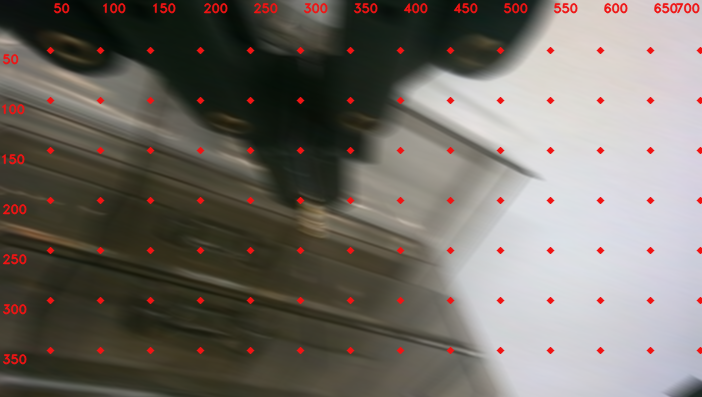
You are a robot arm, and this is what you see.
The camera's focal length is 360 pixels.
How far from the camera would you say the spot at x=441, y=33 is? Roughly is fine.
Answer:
The spot at x=441, y=33 sits about 0.06 m away.
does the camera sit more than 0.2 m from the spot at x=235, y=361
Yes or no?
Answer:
No
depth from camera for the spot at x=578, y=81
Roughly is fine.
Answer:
That's 0.17 m.
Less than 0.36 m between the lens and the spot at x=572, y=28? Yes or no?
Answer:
Yes
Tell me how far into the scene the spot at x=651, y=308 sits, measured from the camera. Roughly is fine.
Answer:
Looks like 0.29 m.
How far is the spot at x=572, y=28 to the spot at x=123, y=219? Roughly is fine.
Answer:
0.19 m or so.
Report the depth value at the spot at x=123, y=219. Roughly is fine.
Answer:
Maybe 0.11 m.
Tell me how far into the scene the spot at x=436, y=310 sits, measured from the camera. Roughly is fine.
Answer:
The depth is 0.16 m.
